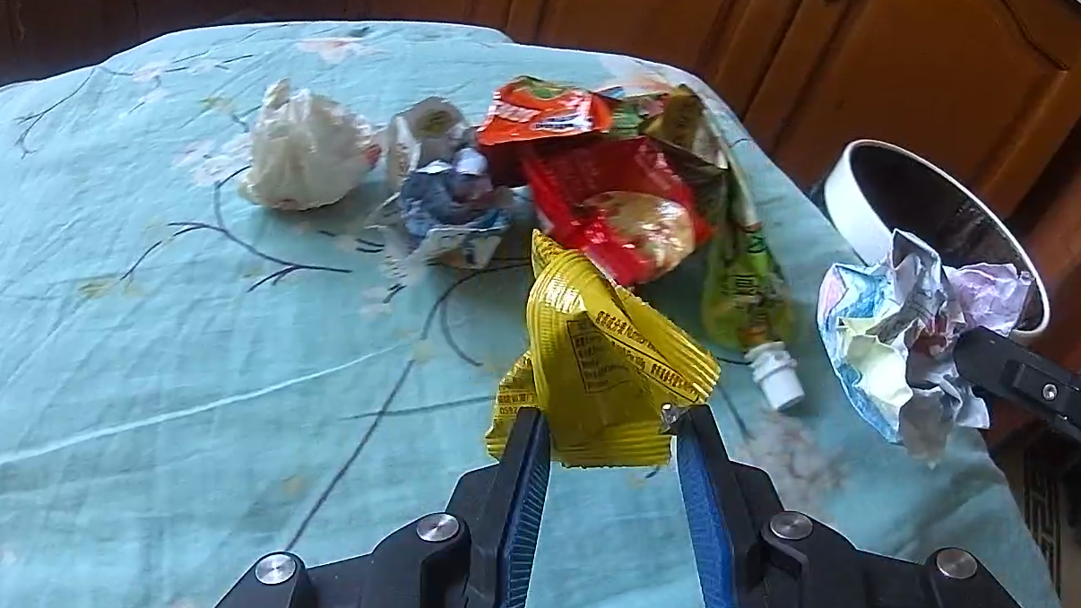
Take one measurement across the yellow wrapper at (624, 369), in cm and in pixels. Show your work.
Actual size ≈ 3.8 cm
Edges: (529, 347), (710, 389)
Size in pixels = √((710 - 529)² + (389 - 347)²) = 186 px
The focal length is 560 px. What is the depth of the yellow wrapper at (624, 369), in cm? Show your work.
Distance = focal length × actual size / size in pixels = 560 × 3.8 / 186 = 11.4 cm
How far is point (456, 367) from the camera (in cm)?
19.3
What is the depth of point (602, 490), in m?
0.177
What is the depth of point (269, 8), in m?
1.117
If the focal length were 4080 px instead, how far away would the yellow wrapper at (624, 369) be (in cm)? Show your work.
Distance = focal length × actual size / size in pixels = 4080 × 3.8 / 186 = 83.4 cm
